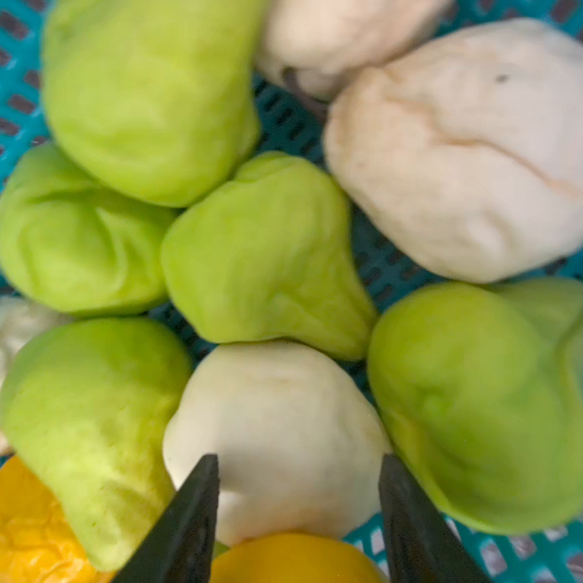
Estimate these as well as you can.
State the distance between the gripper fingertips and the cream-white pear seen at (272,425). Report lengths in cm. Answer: 1.6
